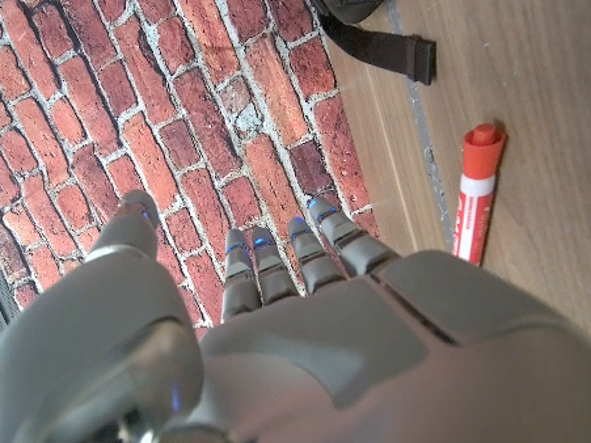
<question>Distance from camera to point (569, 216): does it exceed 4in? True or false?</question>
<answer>True</answer>
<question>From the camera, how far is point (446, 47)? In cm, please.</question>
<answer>21.2cm</answer>
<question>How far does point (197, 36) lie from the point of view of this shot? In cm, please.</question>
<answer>50.3cm</answer>
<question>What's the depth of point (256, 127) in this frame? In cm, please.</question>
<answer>53.6cm</answer>
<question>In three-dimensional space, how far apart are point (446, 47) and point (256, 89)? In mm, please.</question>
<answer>371mm</answer>
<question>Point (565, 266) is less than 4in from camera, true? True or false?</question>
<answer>False</answer>
